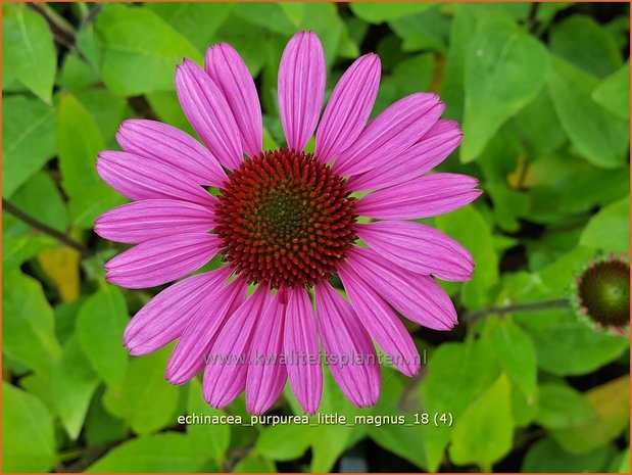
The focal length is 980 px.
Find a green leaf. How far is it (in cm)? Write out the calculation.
Location: (498, 80)
Endpoints: (471, 160), (517, 27)
Span in pixels = √((517 − 471)² + (160 − 27)²) = 141 px
Real span ≈ 4.2 cm
Depth = focal length × real span / span in pixels = 980 × 4.2 / 141 = 29.2 cm
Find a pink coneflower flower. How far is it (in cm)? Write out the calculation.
Location: (285, 228)
Endpoints: (107, 277), (475, 182)
Span in pixels = √((475 − 107)² + (277 − 182)²) = 380 px
Real span ≈ 8.7 cm
Depth = focal length × real span / span in pixels = 980 × 8.7 / 380 = 22.4 cm
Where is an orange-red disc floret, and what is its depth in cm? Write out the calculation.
Location: (285, 219)
Endpoints: (216, 205), (354, 233)
Span in pixels = √((354 − 216)² + (233 − 205)²) = 141 px
Real span ≈ 3.3 cm
Depth = focal length × real span / span in pixels = 980 × 3.3 / 141 = 22.9 cm
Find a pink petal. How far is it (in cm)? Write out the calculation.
Location: (420, 197)
Endpoints: (355, 209), (480, 190)
Span in pixels = √((480 − 355)² + (209 − 190)²) = 126 px
Real span ≈ 2.8 cm
Depth = focal length × real span / span in pixels = 980 × 2.8 / 126 = 21.8 cm
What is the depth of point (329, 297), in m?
0.232
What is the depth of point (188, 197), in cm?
22.9
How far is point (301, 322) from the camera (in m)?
0.227
